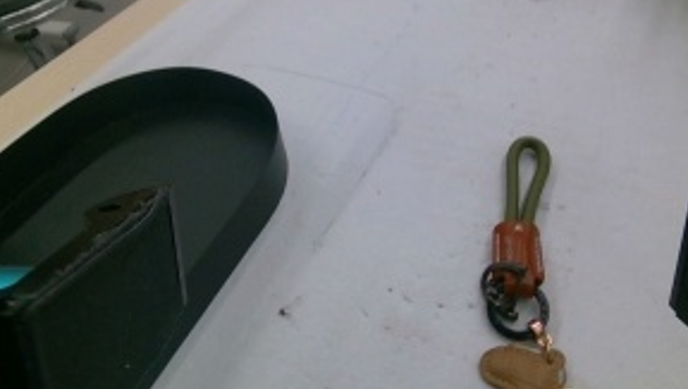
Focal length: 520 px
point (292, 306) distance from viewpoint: 25.3 cm
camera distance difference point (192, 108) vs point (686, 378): 15.1 cm
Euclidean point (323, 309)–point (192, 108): 18.3 cm
